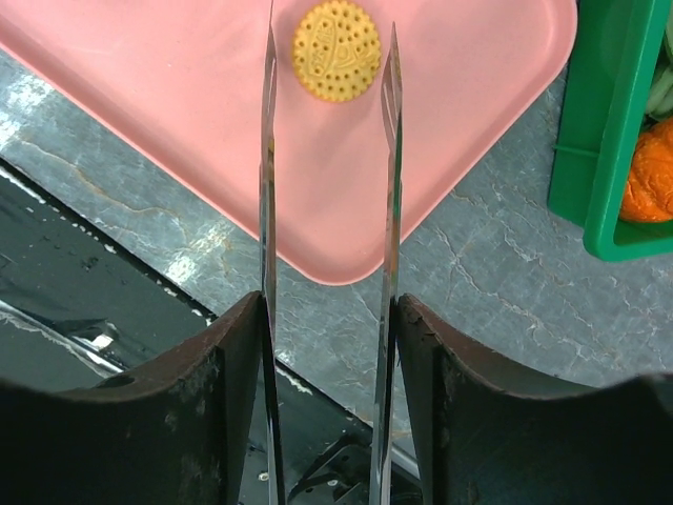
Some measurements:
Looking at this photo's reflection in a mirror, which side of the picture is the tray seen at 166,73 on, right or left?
Right

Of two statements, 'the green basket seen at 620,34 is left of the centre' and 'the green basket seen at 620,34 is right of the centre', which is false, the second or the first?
The first

